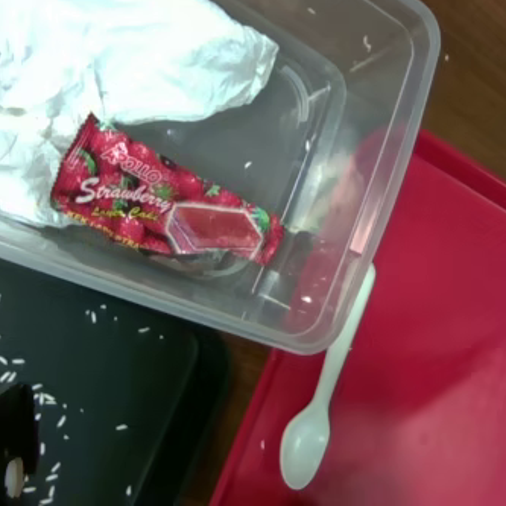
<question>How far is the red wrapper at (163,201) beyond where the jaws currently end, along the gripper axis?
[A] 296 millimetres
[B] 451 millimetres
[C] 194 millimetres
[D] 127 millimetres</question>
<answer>[C]</answer>
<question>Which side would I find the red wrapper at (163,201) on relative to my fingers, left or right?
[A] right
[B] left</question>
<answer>[B]</answer>
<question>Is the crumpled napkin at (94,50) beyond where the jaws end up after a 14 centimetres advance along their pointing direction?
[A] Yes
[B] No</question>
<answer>[A]</answer>
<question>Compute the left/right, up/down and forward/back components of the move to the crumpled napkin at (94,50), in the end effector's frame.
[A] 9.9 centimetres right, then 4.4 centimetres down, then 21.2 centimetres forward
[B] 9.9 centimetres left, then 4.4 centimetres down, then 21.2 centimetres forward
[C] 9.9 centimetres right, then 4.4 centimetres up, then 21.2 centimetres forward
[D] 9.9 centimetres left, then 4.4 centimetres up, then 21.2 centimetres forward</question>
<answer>[D]</answer>
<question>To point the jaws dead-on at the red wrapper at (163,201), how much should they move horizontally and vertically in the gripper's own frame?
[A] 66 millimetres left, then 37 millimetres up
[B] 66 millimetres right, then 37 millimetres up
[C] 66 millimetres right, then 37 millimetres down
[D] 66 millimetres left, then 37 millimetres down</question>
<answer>[D]</answer>
